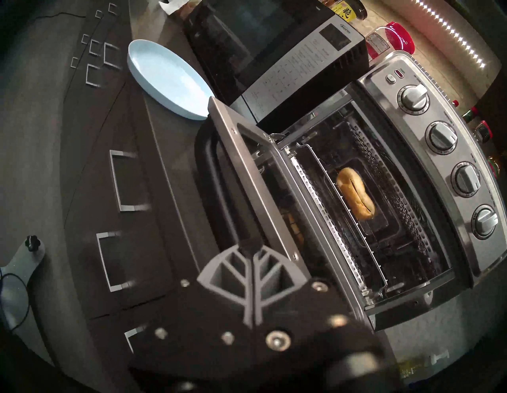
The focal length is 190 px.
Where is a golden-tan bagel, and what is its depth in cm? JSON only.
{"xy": [349, 182], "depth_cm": 33.7}
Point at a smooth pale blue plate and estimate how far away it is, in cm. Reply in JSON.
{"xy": [166, 77], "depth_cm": 31.5}
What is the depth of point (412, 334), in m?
0.502
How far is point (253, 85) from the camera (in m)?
0.392
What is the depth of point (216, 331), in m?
0.053
